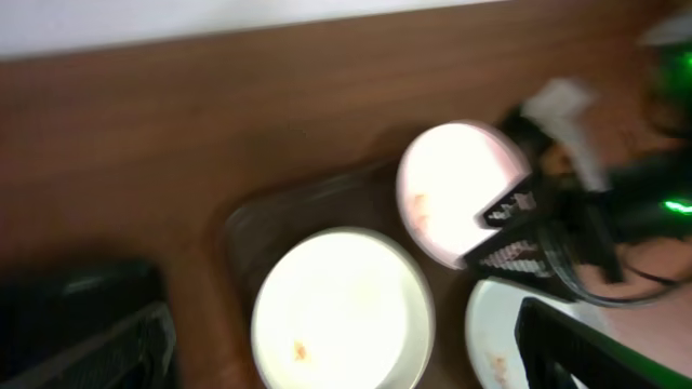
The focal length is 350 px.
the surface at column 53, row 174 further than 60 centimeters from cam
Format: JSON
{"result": false}

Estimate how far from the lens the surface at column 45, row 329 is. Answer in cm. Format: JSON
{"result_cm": 31.5}

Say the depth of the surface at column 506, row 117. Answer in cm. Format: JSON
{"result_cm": 52.1}

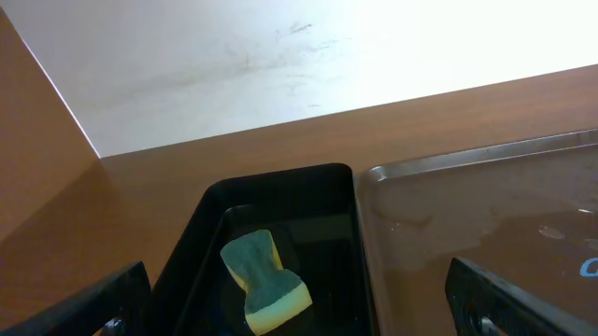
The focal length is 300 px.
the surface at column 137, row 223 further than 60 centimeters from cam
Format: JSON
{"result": false}

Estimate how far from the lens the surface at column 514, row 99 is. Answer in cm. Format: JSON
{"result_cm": 49.7}

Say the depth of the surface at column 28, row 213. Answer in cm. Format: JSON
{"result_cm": 53.6}

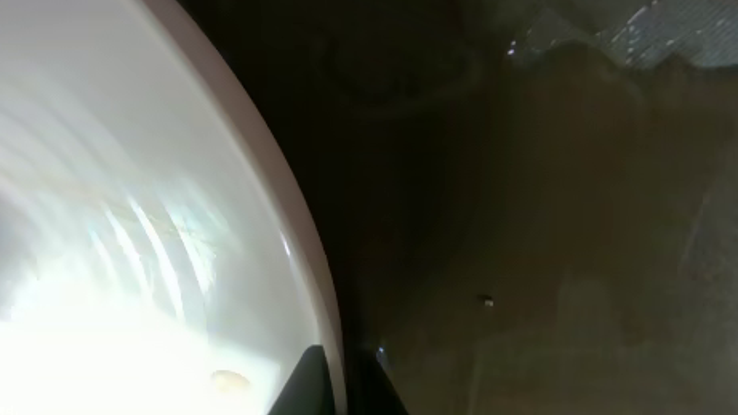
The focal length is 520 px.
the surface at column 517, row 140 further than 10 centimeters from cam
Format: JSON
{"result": false}

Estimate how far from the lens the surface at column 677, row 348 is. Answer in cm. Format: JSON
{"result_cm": 8.6}

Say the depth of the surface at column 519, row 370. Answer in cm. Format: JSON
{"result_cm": 9.7}

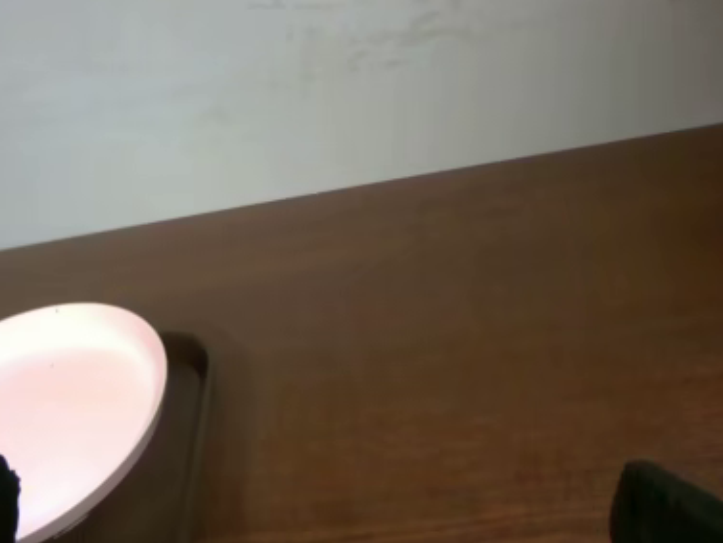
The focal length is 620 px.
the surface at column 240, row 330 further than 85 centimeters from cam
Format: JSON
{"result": false}

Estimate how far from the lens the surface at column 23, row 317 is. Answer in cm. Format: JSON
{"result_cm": 40.6}

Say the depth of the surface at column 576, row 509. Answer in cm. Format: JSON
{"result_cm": 28.0}

